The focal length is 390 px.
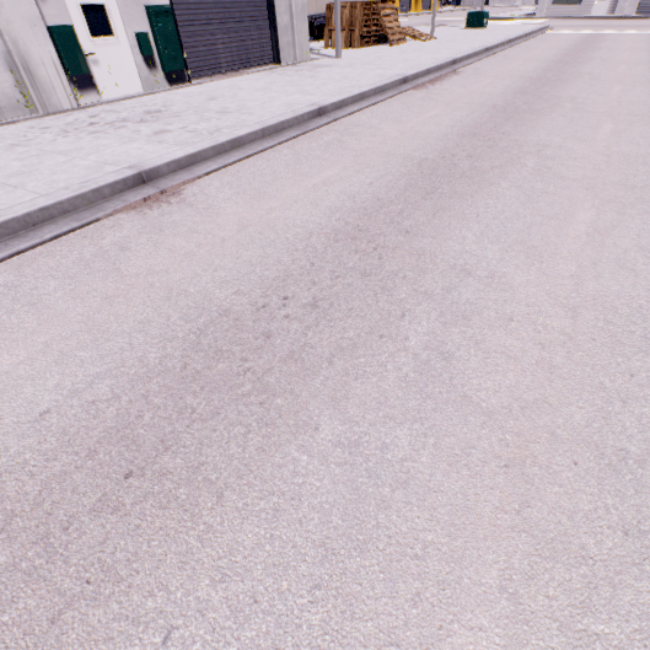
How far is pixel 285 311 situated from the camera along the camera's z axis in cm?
359

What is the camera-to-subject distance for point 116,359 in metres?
3.21

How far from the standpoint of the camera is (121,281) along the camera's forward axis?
4146 mm

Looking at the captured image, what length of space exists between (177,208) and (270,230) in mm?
1603

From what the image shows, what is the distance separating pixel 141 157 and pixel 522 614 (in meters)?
7.46

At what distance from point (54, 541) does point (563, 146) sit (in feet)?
28.8

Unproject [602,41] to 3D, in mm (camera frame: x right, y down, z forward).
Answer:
(16029, -16323, 22381)

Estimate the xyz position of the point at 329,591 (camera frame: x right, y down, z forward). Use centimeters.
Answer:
(3, 126, 182)

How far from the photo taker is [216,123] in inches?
330

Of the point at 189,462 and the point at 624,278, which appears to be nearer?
the point at 189,462

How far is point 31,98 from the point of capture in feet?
33.1

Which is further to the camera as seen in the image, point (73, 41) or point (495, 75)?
point (495, 75)

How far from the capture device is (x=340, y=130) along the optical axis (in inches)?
339

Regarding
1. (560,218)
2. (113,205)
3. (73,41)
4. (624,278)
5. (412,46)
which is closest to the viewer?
(624,278)

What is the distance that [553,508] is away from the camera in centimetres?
204

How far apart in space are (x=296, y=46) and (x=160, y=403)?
737 inches

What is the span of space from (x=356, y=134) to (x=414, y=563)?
27.0ft

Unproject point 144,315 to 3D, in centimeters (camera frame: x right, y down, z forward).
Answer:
(-163, -8, 367)

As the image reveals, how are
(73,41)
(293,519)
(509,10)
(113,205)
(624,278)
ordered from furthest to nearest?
(509,10), (73,41), (113,205), (624,278), (293,519)

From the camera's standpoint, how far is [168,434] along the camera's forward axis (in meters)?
2.60

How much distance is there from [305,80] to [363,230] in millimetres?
10201

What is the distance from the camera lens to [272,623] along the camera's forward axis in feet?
5.71

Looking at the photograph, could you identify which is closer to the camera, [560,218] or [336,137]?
[560,218]
